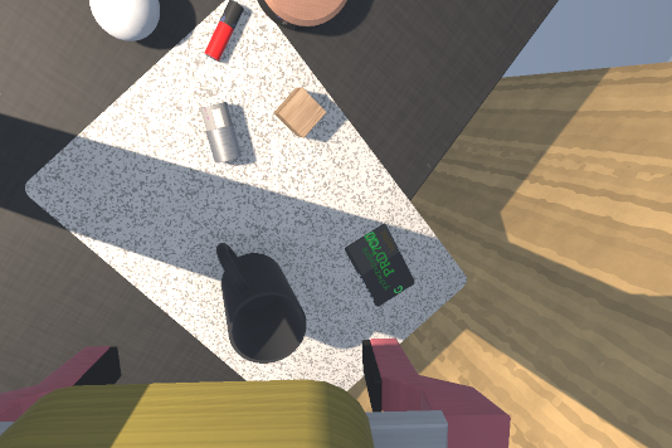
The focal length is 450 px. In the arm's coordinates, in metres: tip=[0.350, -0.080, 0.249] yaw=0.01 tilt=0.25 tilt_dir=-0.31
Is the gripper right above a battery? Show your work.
Battery: pixel (220, 132)
Going straight down, the gripper lands at: (210, 192)
Offset right in the picture ~ 0.015 m
Offset up in the picture ~ 0.058 m
Picture right, in the arm's axes = (cos(yaw), sin(yaw)) = (cos(0.01), sin(0.01)) = (1.000, 0.010)
Picture up, in the arm's axes = (-sin(yaw), cos(yaw)) = (-0.010, 1.000)
Move = offset right * picture right + offset up * picture up = 0.015 * (1.000, 0.010) + 0.058 * (-0.010, 1.000) = (0.014, 0.058) m
Target = tip + move = (0.350, -0.080) + (0.014, 0.058) = (0.364, -0.022) m
Length of the move = sqrt(0.014**2 + 0.058**2) = 0.060 m
Lined up (within 0.02 m)? 0.060 >= 0.02, so no
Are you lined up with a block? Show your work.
Block: pixel (300, 112)
Going straight down, the gripper lands at: (210, 192)
Offset right in the picture ~ 0.086 m
Offset up in the picture ~ 0.073 m
Picture right, in the arm's axes = (cos(yaw), sin(yaw)) = (cos(0.01), sin(0.01)) = (1.000, 0.010)
Picture up, in the arm's axes = (-sin(yaw), cos(yaw)) = (-0.010, 1.000)
Move = offset right * picture right + offset up * picture up = 0.086 * (1.000, 0.010) + 0.073 * (-0.010, 1.000) = (0.085, 0.074) m
Target = tip + move = (0.350, -0.080) + (0.085, 0.074) = (0.435, -0.006) m
Length of the move = sqrt(0.085**2 + 0.074**2) = 0.113 m
Lined up (within 0.02 m)? 0.113 >= 0.02, so no
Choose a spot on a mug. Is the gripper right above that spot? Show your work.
Mug: pixel (264, 316)
Going straight down, the gripper lands at: (210, 192)
Offset right in the picture ~ 0.044 m
Offset up in the picture ~ -0.129 m
Picture right, in the arm's axes = (cos(yaw), sin(yaw)) = (cos(0.01), sin(0.01)) = (1.000, 0.010)
Picture up, in the arm's axes = (-sin(yaw), cos(yaw)) = (-0.010, 1.000)
Move = offset right * picture right + offset up * picture up = 0.044 * (1.000, 0.010) + (-0.129) * (-0.010, 1.000) = (0.045, -0.129) m
Target = tip + move = (0.350, -0.080) + (0.045, -0.129) = (0.395, -0.209) m
Length of the move = sqrt(0.045**2 + (-0.129)**2) = 0.137 m
Lined up (within 0.02 m)? 0.137 >= 0.02, so no
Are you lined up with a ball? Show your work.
Ball: pixel (125, 4)
Going straight down, the gripper lands at: (210, 192)
Offset right in the picture ~ -0.049 m
Offset up in the picture ~ 0.155 m
Picture right, in the arm's axes = (cos(yaw), sin(yaw)) = (cos(0.01), sin(0.01)) = (1.000, 0.010)
Picture up, in the arm's axes = (-sin(yaw), cos(yaw)) = (-0.010, 1.000)
Move = offset right * picture right + offset up * picture up = -0.049 * (1.000, 0.010) + 0.155 * (-0.010, 1.000) = (-0.051, 0.155) m
Target = tip + move = (0.350, -0.080) + (-0.051, 0.155) = (0.299, 0.075) m
Length of the move = sqrt((-0.051)**2 + 0.155**2) = 0.163 m
Lined up (within 0.02 m)? 0.163 >= 0.02, so no
